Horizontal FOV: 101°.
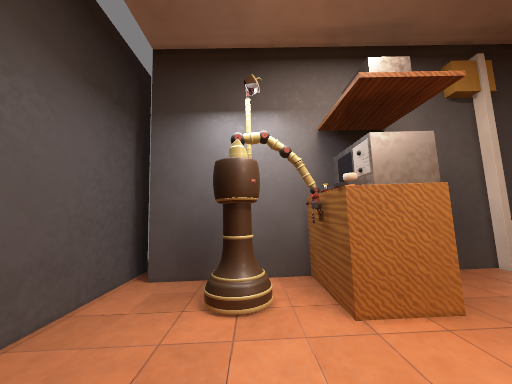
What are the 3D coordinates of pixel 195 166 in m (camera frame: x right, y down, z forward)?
(-0.686, -0.289, 2.408)

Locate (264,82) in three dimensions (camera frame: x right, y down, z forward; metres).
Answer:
(0.102, -1.308, 2.538)

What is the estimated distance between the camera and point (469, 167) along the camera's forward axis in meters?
2.476

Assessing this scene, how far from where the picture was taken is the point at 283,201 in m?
2.385

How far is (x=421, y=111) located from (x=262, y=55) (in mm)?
2023

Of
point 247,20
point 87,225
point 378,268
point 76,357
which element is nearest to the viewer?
point 76,357

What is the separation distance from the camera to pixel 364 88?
5.400 feet

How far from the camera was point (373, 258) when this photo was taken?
1.362 meters

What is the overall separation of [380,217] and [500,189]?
2.036 meters

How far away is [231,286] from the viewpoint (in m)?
1.482

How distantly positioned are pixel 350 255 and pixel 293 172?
1.245 m

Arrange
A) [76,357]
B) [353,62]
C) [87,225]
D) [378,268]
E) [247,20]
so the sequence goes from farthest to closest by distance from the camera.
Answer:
[353,62] > [247,20] > [87,225] > [378,268] > [76,357]

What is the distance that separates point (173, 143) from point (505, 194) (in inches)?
144.75

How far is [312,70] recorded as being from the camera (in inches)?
101.13

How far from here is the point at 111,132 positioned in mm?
2124

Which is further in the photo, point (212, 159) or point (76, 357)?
point (212, 159)

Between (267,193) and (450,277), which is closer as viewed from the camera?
(450,277)

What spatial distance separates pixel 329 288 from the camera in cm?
176.4

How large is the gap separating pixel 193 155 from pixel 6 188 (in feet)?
4.798

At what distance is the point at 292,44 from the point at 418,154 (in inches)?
78.23

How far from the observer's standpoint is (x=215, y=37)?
7.931 ft

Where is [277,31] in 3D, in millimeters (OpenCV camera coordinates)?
(240, -1788, 2367)

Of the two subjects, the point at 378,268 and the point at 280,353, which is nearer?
the point at 280,353
